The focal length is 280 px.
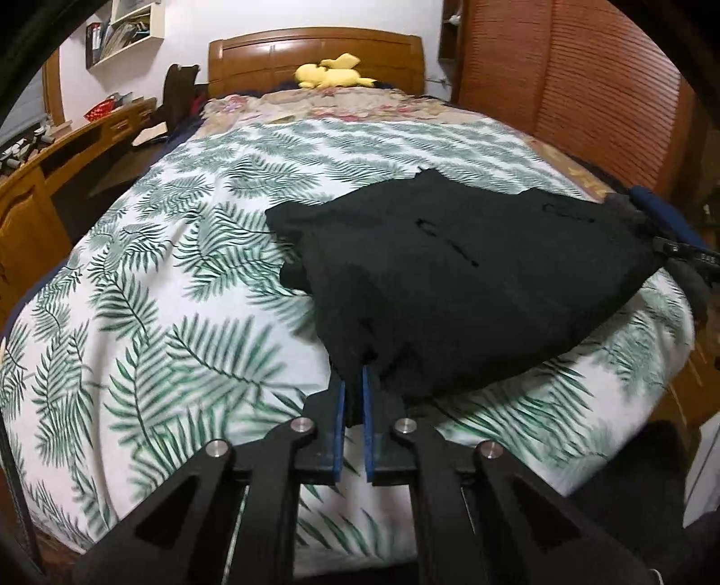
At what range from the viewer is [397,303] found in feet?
0.463

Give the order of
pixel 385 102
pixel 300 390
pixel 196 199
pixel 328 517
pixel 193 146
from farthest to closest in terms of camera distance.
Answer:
1. pixel 385 102
2. pixel 193 146
3. pixel 196 199
4. pixel 300 390
5. pixel 328 517

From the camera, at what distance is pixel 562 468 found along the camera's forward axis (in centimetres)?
13.3

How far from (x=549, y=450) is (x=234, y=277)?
31.8 cm

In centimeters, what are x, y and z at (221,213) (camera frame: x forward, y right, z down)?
(32.3, -18.2, -11.5)

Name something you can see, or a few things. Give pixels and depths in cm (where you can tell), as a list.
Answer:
- black garment (473, 279)
- leaf-print bedspread (180, 270): 26.4 cm

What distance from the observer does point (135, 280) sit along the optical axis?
0.220m

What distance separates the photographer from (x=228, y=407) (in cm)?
15.4

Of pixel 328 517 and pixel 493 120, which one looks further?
pixel 493 120

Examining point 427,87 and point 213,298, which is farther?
point 427,87

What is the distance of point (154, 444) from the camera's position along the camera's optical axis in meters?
0.128

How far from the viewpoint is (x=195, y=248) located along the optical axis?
0.948 ft

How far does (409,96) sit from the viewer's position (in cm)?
140.6

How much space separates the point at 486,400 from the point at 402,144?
63.8 centimetres

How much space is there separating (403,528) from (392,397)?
91 mm

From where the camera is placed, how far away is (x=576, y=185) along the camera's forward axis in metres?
0.555

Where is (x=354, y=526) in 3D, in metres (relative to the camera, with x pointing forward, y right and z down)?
(0.111, -0.002, 0.121)

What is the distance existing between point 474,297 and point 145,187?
67.9 centimetres
